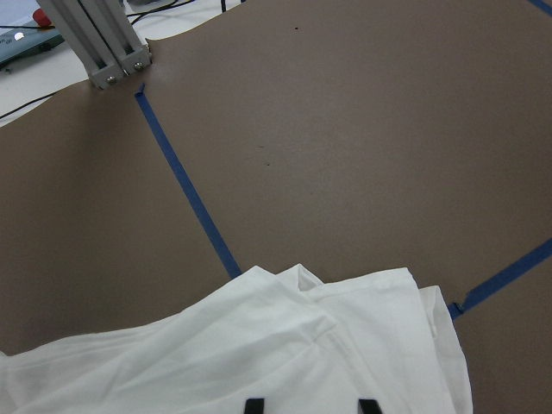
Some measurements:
Q: Guess how far the spot at (529,310) is from the lens.
A: 27.8 cm
Q: Distance from the spot at (46,321) to the spot at (529,310)?
A: 37.1 cm
Q: Depth-wise, which is further back, the spot at (46,321) or the spot at (420,396)?
A: the spot at (46,321)
Q: Am I right that the spot at (12,304) is closer to the camera than the spot at (93,94), or not? Return a boolean.
A: true
Q: How far is the spot at (284,173) from me, looking through this camera?
A: 35.8 cm
Q: Estimate how far from the lens the spot at (438,47) is.
A: 39.7 cm
Q: Not the pixel distance, the real one: how far is the spot at (420,396) from the spot at (438,47)?
A: 32.1 cm
Q: Based on this photo, what's the distance between the spot at (93,94) and the spot at (284,173)?
A: 24.3 cm
